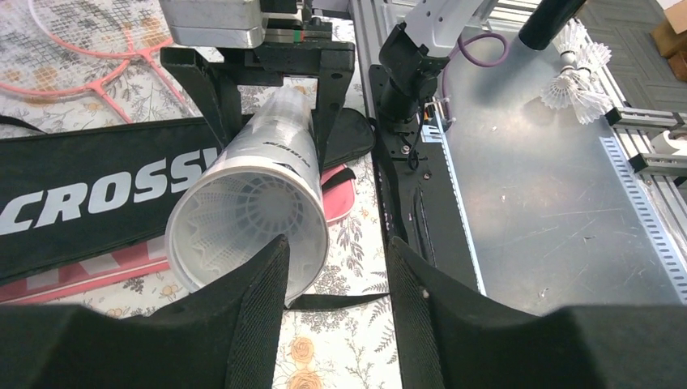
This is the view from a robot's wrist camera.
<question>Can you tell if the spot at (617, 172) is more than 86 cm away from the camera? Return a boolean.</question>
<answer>false</answer>
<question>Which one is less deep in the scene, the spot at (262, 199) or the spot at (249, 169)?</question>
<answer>spot at (249, 169)</answer>
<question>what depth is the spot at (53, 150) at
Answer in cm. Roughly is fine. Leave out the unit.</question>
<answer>42</answer>
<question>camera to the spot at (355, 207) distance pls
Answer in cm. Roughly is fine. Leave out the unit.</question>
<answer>50</answer>
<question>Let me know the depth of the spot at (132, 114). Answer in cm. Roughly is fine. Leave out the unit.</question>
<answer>50</answer>
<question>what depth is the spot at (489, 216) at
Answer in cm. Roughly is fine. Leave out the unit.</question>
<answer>53</answer>
